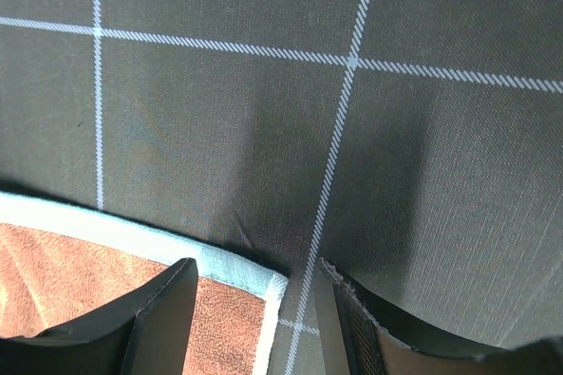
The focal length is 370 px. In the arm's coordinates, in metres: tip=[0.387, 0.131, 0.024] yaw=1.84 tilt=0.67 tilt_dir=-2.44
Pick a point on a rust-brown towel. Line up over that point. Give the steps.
Rust-brown towel: at (26, 279)
Where the gripper would land: (260, 262)
Error right in the picture ≈ -0.128 m
Error up in the picture ≈ -0.023 m
Picture right, in the arm's axes = (cos(yaw), sin(yaw)) = (cos(1.84), sin(1.84)) = (-0.266, 0.964)
Picture up, in the arm's axes = (-sin(yaw), cos(yaw)) = (-0.964, -0.266)
Move = error right * picture right + error up * picture up = -0.128 * (-0.266, 0.964) + (-0.023) * (-0.964, -0.266) = (0.056, -0.117) m
Goal = tip + move = (0.387, 0.131) + (0.056, -0.117) = (0.443, 0.014) m
Length of the move = sqrt(0.056^2 + (-0.117)^2) = 0.130 m
Lined up before the move (within 0.02 m)? 0.130 >= 0.02, so no
